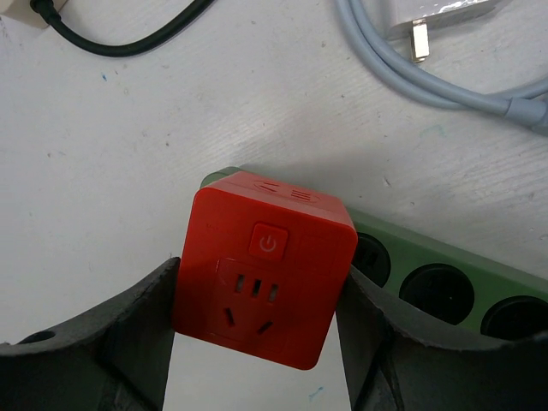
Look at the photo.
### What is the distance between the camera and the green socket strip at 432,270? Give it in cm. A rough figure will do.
About 17 cm from the camera.

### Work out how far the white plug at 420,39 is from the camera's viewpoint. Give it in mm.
161 mm, roughly.

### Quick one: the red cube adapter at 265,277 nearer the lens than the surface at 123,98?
Yes

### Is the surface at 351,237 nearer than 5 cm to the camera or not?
No

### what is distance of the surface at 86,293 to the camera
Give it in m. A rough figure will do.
Maybe 0.27 m.

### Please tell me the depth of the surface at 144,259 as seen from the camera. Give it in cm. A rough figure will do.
About 25 cm.

